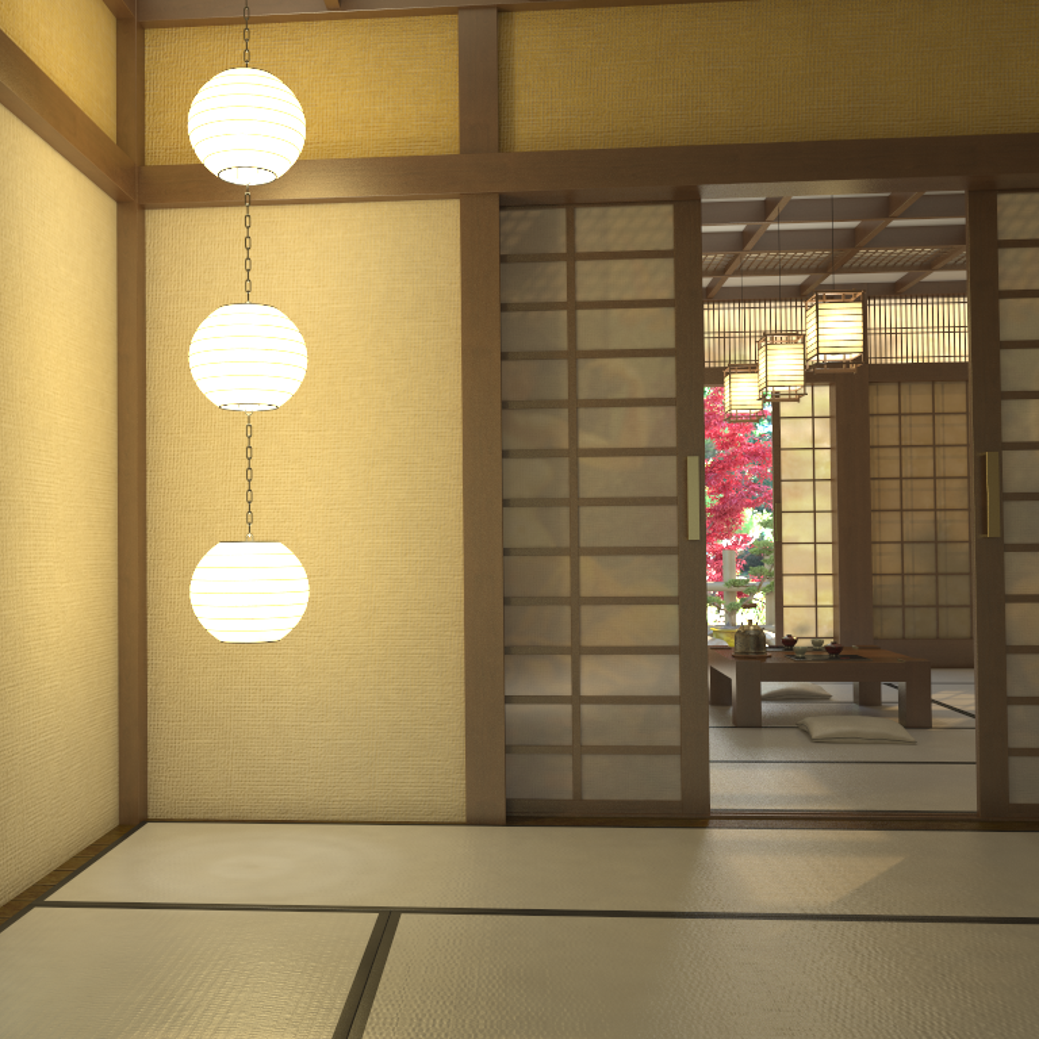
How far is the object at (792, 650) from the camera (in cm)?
711.1
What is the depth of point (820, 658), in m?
6.540
